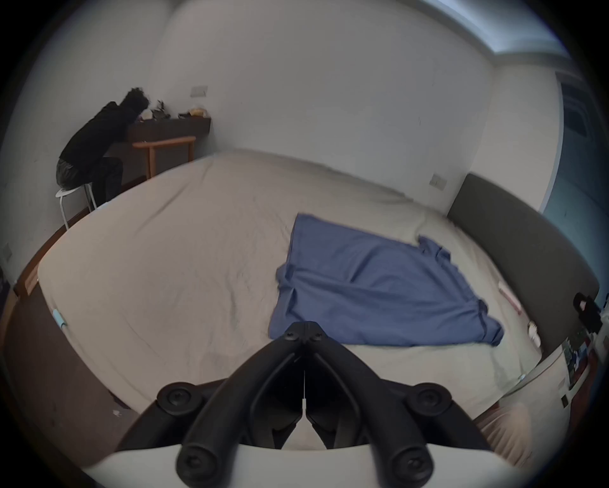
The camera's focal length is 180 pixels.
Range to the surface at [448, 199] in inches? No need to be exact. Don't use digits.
fifty-one inches
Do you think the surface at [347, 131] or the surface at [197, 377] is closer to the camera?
the surface at [197, 377]
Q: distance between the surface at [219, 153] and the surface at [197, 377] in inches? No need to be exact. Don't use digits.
forty-eight inches
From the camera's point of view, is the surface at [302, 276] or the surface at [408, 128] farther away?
the surface at [408, 128]
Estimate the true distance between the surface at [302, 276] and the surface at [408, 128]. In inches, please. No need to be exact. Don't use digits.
fifty-six inches
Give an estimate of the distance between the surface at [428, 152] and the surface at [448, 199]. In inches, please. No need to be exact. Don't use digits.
twenty inches
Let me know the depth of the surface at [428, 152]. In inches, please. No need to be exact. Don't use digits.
forty-four inches
